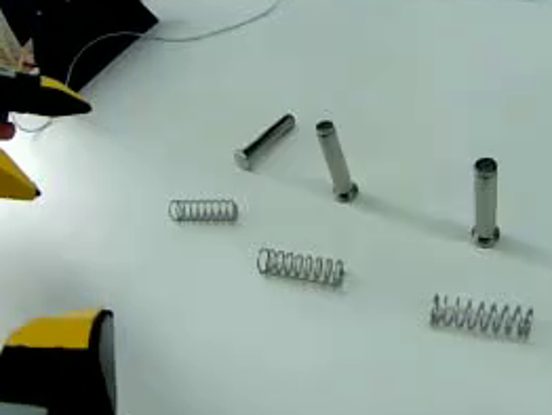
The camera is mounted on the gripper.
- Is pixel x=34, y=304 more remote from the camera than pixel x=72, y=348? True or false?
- True.
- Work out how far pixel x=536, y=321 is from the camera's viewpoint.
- ~18.8cm.
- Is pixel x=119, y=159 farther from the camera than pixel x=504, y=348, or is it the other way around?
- Pixel x=119, y=159.
